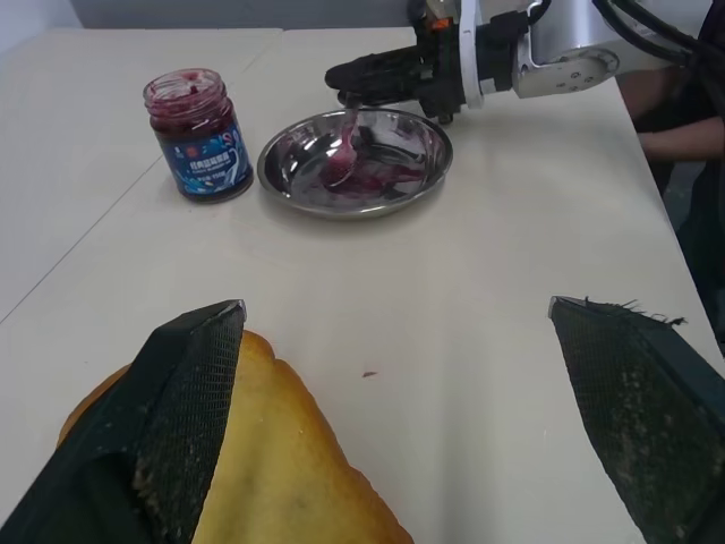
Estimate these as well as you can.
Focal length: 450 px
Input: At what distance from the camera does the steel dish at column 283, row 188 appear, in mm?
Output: 320
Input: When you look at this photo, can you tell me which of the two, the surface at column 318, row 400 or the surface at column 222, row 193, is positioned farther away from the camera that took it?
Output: surface at column 222, row 193
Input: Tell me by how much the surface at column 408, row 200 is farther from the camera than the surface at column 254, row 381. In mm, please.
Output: 84
